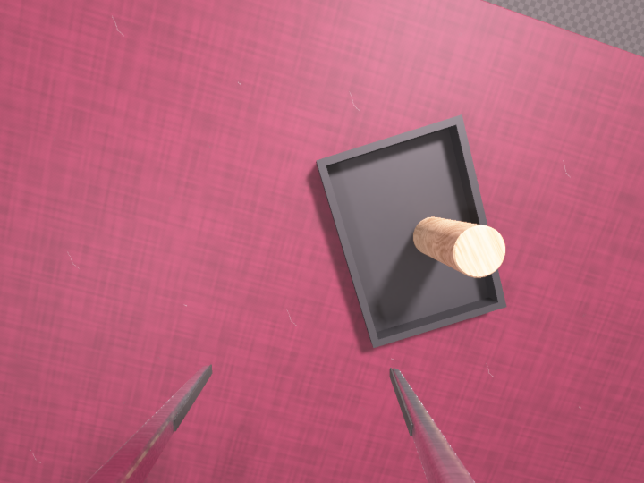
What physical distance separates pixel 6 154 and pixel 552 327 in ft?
1.81

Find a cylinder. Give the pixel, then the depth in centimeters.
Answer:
(461, 245), 22.1 centimeters

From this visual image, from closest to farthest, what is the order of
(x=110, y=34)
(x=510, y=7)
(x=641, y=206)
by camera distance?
(x=110, y=34), (x=641, y=206), (x=510, y=7)

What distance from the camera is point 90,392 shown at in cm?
32.4

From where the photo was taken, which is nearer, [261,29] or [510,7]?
[261,29]

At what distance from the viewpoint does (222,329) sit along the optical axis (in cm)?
32.0

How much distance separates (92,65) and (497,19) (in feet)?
1.19

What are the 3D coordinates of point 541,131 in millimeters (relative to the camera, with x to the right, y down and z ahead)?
(208, -104, 303)

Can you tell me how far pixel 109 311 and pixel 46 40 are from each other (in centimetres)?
24.7

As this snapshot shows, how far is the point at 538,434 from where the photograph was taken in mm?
349

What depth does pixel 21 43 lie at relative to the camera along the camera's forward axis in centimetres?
27.7

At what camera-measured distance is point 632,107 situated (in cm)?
30.3

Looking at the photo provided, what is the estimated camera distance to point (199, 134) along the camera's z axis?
0.961 feet

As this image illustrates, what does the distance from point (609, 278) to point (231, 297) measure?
0.38m

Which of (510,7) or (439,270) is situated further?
(510,7)

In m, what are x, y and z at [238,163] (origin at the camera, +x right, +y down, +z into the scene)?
(-0.078, -0.073, 0.298)

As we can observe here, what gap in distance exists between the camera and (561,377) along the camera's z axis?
1.117 ft

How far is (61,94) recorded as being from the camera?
28.4cm

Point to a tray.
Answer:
(390,221)
